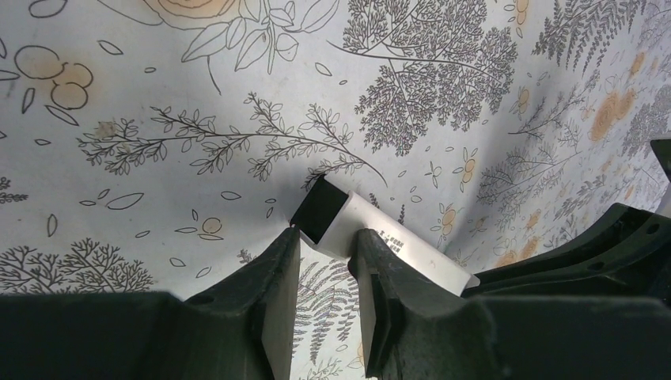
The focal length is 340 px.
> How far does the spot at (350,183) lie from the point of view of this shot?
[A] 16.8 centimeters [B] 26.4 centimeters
[A] 16.8 centimeters
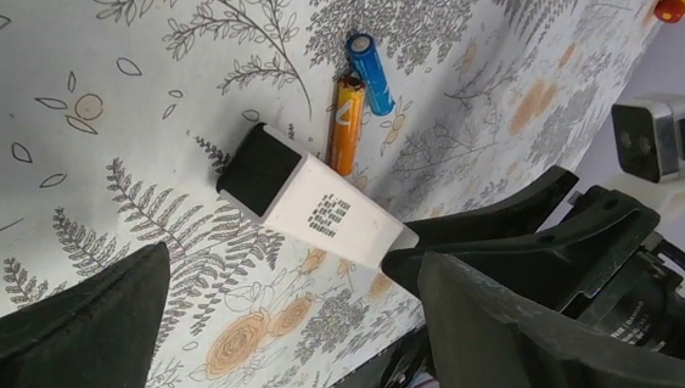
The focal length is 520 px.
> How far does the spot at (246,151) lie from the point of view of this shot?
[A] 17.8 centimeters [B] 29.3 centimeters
[A] 17.8 centimeters
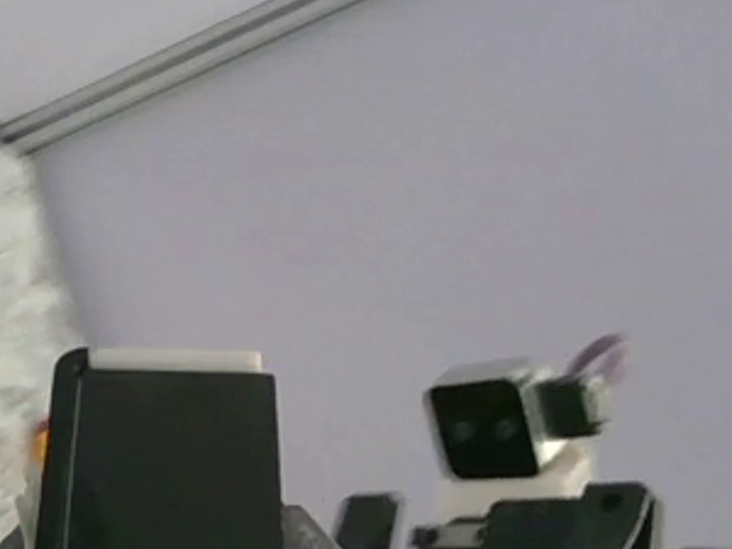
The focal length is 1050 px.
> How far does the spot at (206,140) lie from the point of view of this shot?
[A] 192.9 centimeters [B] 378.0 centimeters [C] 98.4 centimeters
[C] 98.4 centimeters
